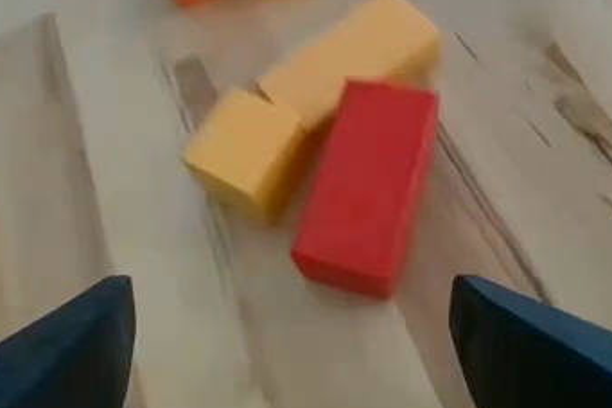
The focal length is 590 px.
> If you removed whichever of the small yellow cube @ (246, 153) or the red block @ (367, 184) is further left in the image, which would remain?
The red block
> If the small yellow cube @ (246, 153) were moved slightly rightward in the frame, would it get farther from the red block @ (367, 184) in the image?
No
